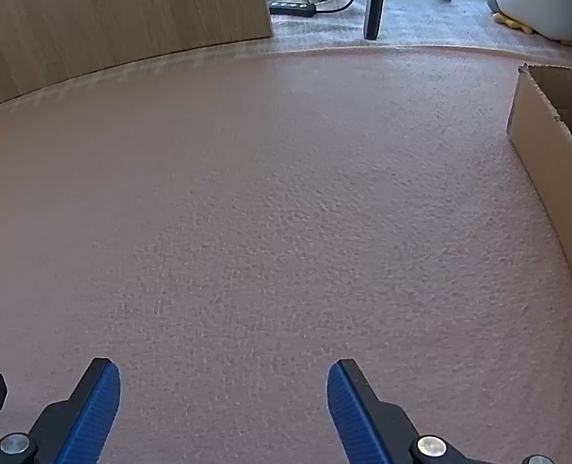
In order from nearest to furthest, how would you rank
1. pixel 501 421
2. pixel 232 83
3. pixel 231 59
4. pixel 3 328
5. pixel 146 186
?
1. pixel 501 421
2. pixel 3 328
3. pixel 146 186
4. pixel 232 83
5. pixel 231 59

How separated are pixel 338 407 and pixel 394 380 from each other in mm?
99

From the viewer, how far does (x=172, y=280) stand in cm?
24.2

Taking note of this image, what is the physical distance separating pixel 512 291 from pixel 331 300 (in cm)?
11.0

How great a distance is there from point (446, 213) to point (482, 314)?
0.235ft

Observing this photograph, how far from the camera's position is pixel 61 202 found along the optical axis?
30.7cm

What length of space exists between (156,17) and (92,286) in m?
0.34

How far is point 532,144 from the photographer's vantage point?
24.0cm

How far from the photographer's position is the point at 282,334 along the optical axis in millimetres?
211

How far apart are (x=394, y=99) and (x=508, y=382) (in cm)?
24.1

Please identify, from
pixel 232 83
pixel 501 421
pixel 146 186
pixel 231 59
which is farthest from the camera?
pixel 231 59

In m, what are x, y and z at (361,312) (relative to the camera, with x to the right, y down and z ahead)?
(0.042, 0.043, 0.214)

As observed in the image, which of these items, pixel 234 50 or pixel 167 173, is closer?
pixel 167 173

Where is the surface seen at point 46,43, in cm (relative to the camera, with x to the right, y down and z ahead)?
(-30.8, -26.5, 42.6)

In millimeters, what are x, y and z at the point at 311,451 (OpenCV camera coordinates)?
(15, 104, 171)

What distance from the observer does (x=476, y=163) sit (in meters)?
0.27

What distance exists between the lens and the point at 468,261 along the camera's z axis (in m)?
0.22

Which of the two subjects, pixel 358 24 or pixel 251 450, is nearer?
pixel 251 450

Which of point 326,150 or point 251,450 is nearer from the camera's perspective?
point 251,450

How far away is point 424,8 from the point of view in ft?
1.48

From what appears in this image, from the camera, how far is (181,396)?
19.5 cm

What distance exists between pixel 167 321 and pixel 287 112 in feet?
0.66

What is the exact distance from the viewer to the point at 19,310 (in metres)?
0.24
